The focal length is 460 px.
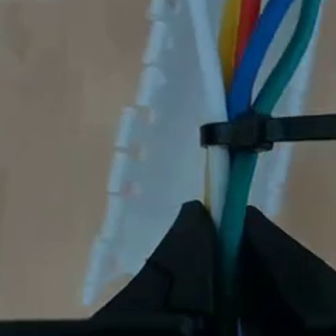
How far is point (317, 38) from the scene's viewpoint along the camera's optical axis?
0.183 metres

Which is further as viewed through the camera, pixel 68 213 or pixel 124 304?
pixel 68 213

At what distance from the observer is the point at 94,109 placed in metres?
0.200

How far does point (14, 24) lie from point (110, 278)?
0.122m

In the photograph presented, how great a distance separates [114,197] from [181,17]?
0.268 ft

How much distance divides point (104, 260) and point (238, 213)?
0.375ft

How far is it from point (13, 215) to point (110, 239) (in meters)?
0.047

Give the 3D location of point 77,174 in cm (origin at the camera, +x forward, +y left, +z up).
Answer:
(20.1, 3.9, -0.3)

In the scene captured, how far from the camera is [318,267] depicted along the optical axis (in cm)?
7.2

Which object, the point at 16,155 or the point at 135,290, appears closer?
the point at 135,290

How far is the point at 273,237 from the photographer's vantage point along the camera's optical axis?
0.084m

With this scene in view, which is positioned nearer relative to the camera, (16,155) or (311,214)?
(311,214)

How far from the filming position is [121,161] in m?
0.195

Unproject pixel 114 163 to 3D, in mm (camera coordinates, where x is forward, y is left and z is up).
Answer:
(196, 23, 2)

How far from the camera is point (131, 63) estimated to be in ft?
0.644

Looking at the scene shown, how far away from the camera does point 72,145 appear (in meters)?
0.202

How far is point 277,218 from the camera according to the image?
18.2cm
